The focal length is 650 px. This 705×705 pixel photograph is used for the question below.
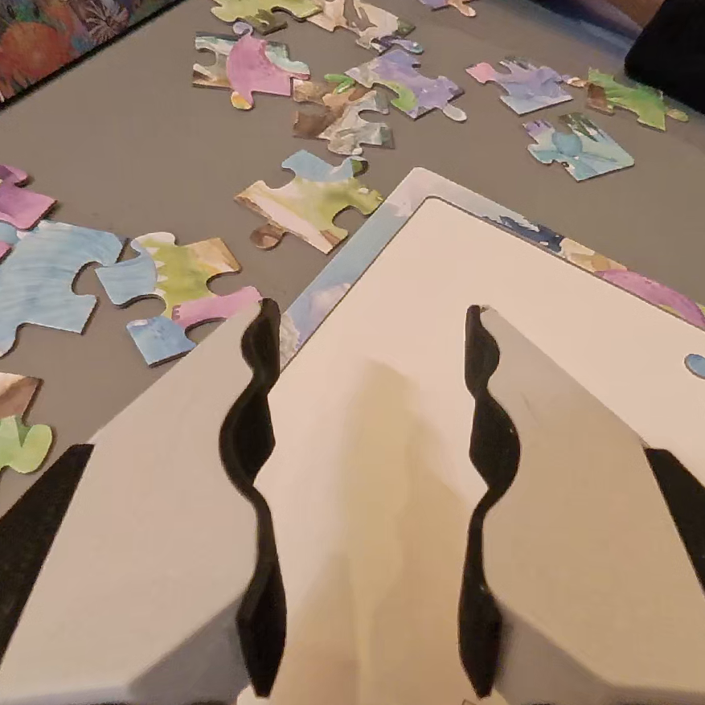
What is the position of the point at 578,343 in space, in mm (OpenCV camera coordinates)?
(88, -3, 247)

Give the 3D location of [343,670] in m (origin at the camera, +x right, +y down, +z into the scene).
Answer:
(-0.002, 0.082, 0.162)

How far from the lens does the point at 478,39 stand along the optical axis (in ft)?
1.267

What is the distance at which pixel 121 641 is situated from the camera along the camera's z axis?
0.067m

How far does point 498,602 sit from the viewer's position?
7.0 centimetres

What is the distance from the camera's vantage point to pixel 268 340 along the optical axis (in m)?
0.120

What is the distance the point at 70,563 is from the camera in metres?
0.076

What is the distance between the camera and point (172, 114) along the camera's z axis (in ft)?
0.961

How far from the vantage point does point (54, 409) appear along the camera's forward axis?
7.73 inches

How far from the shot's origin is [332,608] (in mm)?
172

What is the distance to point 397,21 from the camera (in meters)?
0.382
